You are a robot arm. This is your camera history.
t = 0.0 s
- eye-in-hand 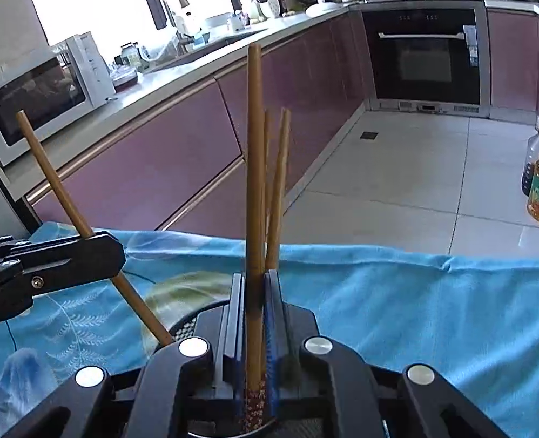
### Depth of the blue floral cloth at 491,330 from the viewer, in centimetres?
21.1 cm

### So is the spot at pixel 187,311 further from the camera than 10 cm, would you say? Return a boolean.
True

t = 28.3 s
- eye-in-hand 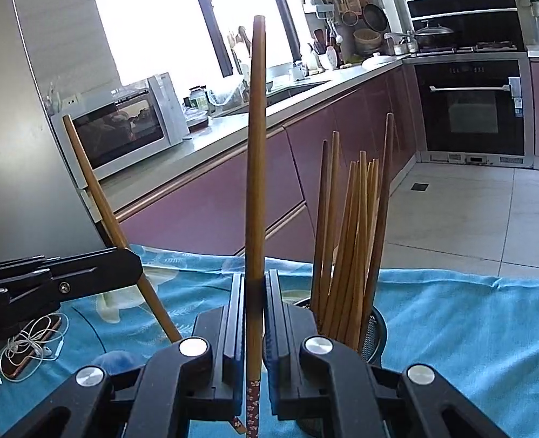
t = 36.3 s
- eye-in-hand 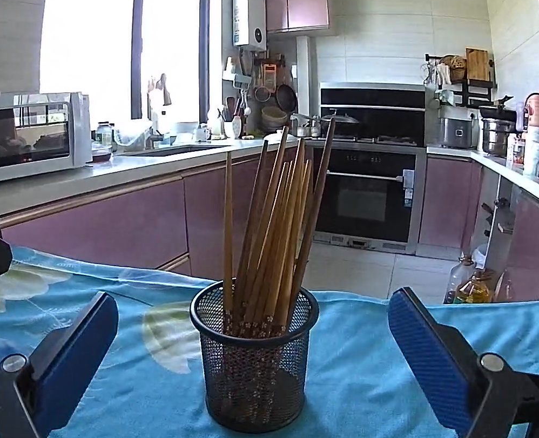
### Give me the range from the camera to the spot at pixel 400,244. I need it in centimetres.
232.9 cm

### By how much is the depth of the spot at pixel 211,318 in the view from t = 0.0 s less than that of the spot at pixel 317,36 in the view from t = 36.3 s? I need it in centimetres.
256.0 cm

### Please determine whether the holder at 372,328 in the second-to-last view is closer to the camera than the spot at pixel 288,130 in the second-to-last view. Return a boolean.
True

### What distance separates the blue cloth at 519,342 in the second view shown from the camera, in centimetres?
23.9 cm

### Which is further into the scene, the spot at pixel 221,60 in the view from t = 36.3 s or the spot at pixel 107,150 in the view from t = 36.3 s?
The spot at pixel 221,60 in the view from t = 36.3 s

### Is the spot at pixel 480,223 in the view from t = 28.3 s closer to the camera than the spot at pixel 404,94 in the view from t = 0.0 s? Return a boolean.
True

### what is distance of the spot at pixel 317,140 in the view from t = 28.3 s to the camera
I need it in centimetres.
136.0 cm

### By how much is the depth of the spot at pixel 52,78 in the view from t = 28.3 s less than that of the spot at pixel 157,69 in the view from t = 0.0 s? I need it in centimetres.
31.3 cm

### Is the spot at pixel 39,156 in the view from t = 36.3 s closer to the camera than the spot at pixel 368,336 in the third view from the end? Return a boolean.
False

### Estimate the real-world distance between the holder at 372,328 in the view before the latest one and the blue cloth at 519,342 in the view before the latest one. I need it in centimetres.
17.3 cm

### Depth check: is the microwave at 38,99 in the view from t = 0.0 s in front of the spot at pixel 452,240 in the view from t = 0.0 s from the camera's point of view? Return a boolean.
True

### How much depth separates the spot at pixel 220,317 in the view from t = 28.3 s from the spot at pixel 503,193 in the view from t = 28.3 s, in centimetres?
154.9 cm

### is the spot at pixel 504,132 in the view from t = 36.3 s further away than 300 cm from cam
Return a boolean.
False

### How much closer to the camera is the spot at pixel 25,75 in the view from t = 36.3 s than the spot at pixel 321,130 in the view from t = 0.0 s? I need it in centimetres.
77.1 cm

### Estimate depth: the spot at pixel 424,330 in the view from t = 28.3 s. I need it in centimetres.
30.1 cm

